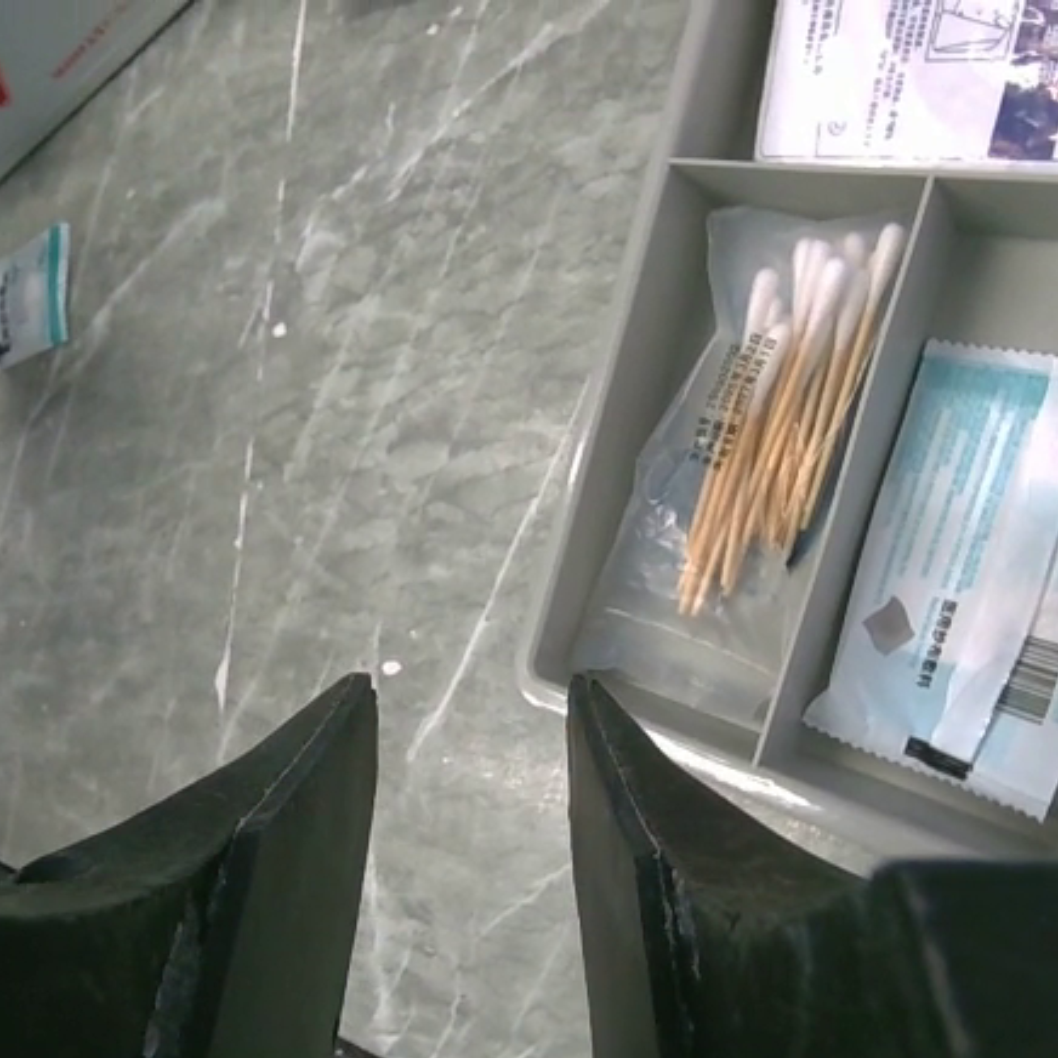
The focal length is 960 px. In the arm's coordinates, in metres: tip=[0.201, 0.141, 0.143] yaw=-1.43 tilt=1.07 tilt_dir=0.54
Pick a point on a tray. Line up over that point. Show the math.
Tray: pixel (619, 438)
Where the gripper would land: (767, 674)
Offset right in the picture ≈ -0.031 m
Offset up in the picture ≈ 0.063 m
Picture right, in the arm's axes = (cos(yaw), sin(yaw)) = (cos(-1.43), sin(-1.43)) = (0.140, -0.990)
Picture up, in the arm's axes = (-sin(yaw), cos(yaw)) = (0.990, 0.140)
Move = offset right × picture right + offset up × picture up = -0.031 × (0.140, -0.990) + 0.063 × (0.990, 0.140) = (0.058, 0.040) m
Target = tip + move = (0.201, 0.141) + (0.058, 0.040) = (0.259, 0.181) m
Distance to move = √(0.058² + 0.040²) = 0.070 m
Lined up already (within 0.02 m)? 0.070 ≥ 0.02, so no
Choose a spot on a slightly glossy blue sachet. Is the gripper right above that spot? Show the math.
Slightly glossy blue sachet: pixel (1008, 571)
Where the gripper would land: (767, 674)
Offset right in the picture ≈ 0.058 m
Offset up in the picture ≈ 0.025 m
Picture right, in the arm's axes = (cos(yaw), sin(yaw)) = (cos(-1.43), sin(-1.43)) = (0.140, -0.990)
Picture up, in the arm's axes = (-sin(yaw), cos(yaw)) = (0.990, 0.140)
Move = offset right × picture right + offset up × picture up = 0.058 × (0.140, -0.990) + 0.025 × (0.990, 0.140) = (0.033, -0.054) m
Target = tip + move = (0.201, 0.141) + (0.033, -0.054) = (0.234, 0.087) m
Distance to move = √(0.033² + (-0.054)²) = 0.063 m
Lined up (within 0.02 m)? 0.063 ≥ 0.02, so no
